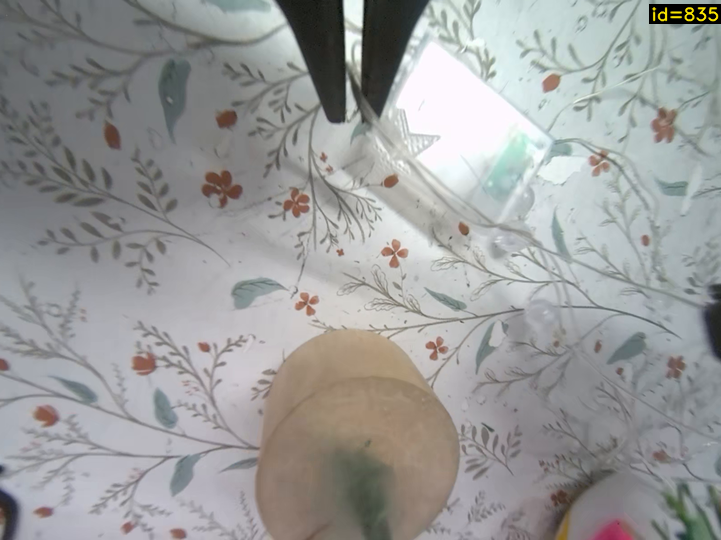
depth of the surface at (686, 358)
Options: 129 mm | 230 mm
230 mm
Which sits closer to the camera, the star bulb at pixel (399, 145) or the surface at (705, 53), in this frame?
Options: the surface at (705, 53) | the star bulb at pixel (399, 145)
the star bulb at pixel (399, 145)
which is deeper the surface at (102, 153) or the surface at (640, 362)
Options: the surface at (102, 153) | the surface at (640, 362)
the surface at (640, 362)
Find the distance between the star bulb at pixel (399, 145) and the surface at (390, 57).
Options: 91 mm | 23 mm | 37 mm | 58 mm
91 mm
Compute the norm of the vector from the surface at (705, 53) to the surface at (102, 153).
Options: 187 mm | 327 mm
327 mm
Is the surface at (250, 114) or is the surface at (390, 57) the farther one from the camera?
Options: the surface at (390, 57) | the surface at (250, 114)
the surface at (250, 114)
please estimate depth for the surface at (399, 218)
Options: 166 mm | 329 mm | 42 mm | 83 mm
166 mm
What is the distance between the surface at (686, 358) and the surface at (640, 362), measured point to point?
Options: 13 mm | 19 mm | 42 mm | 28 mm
42 mm
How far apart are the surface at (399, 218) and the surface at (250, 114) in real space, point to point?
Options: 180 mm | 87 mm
87 mm
